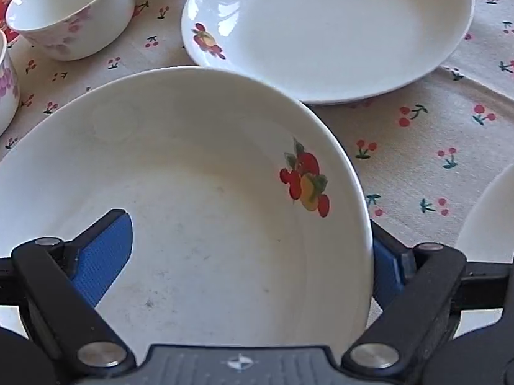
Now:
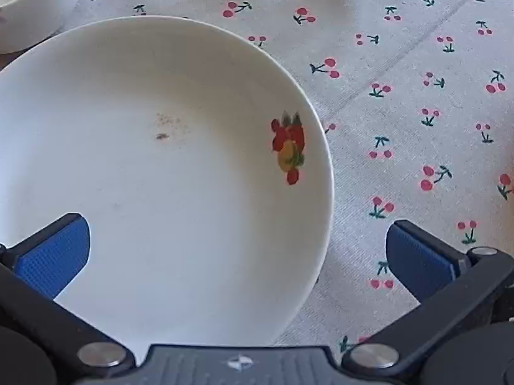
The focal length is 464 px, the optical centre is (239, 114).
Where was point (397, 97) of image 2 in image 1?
out of view
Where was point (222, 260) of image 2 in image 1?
[407, 38]
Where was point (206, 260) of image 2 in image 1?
[397, 40]
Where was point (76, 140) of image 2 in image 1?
[276, 4]
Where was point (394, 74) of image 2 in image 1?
out of view
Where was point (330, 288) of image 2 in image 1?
[480, 39]
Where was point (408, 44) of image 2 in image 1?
out of view
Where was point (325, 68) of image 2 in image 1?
out of view
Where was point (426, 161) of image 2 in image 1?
out of view
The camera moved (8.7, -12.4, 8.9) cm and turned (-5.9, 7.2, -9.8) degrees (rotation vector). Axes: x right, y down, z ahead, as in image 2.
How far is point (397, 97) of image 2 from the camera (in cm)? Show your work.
Same point in image 1: out of view, so can't triangulate
Depth by eye: about 23.5 cm
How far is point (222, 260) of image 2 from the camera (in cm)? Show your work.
Same point in image 1: (407, 38)
Lens distortion: too large to triangulate
Depth by eye: about 19.3 cm
